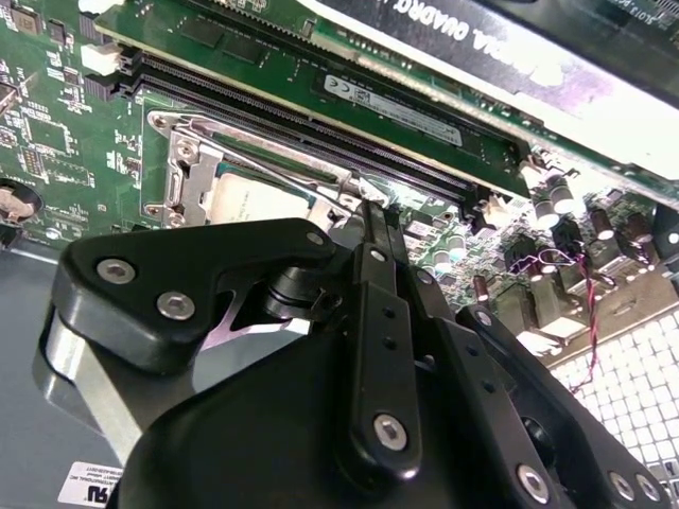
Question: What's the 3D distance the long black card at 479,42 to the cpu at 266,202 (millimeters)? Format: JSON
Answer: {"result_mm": 130}

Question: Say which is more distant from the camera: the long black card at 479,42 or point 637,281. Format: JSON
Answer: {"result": "point 637,281"}

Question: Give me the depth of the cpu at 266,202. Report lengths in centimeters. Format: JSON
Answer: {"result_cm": 18.1}

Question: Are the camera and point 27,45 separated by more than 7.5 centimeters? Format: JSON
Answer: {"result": true}

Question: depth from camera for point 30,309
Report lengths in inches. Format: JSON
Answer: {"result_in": 8.6}

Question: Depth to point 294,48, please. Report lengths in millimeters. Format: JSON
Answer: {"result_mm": 130}

